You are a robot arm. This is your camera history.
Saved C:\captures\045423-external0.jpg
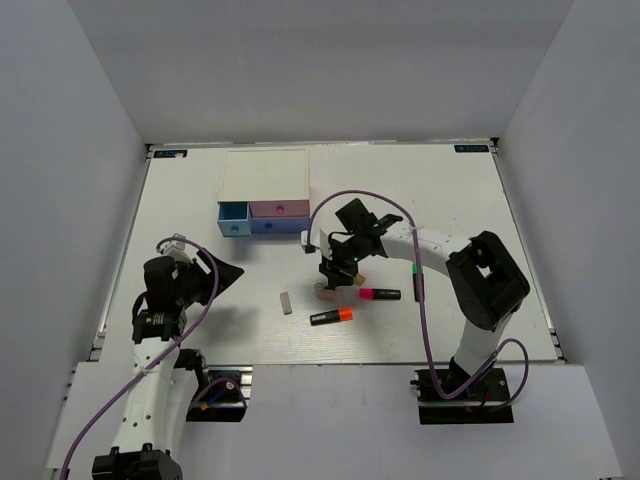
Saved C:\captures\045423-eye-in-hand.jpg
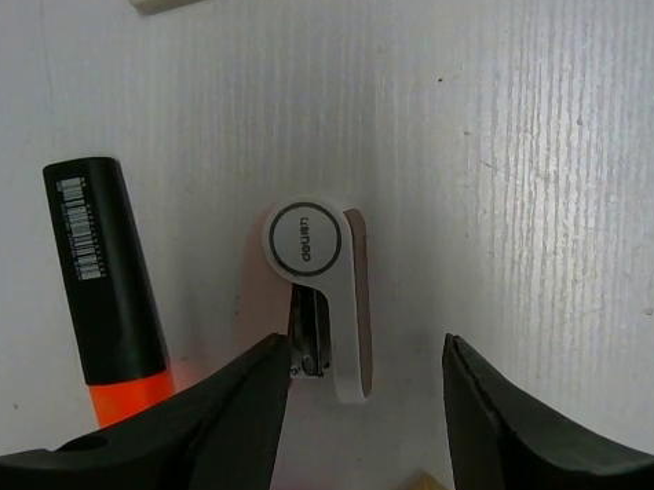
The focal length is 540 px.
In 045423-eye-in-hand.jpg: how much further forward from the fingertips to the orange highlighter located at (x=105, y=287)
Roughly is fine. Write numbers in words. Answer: twenty-eight millimetres
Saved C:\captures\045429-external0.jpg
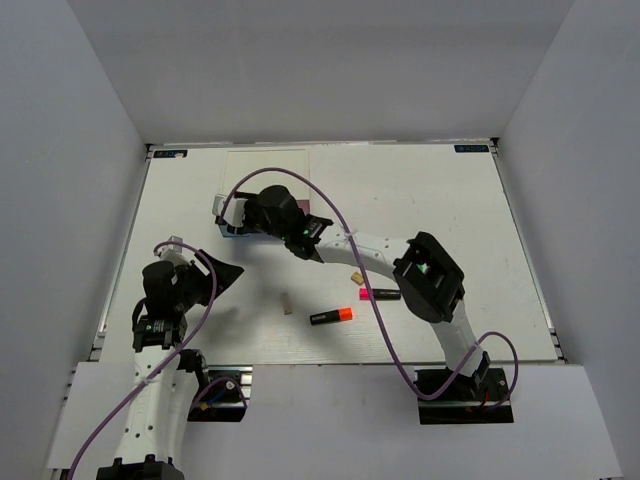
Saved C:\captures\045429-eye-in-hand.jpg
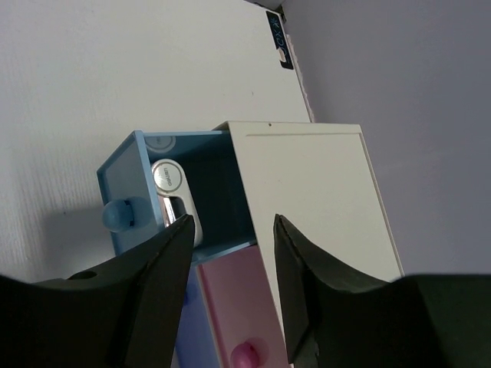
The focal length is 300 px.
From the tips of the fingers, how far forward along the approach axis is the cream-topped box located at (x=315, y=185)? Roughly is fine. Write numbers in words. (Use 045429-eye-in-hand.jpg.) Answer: sixty-six millimetres
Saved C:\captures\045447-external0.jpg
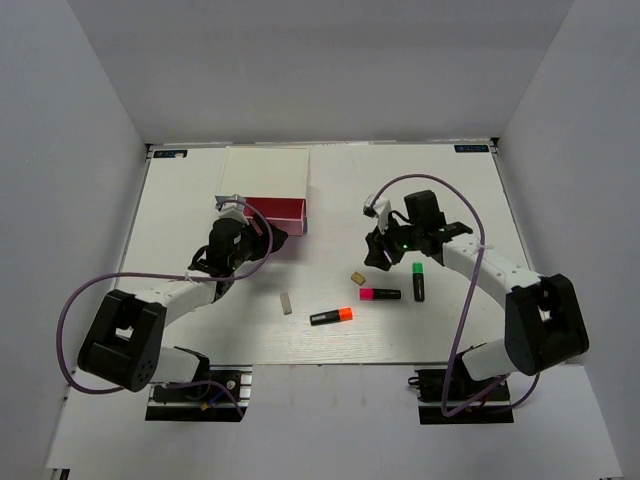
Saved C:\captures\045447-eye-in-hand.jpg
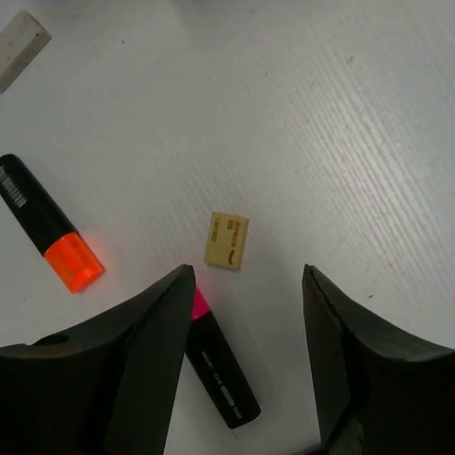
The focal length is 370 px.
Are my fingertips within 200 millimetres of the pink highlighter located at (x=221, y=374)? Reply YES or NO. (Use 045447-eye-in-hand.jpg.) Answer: YES
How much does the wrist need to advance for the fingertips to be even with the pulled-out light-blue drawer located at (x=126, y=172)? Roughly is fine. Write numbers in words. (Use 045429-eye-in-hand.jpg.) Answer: thirty-four millimetres
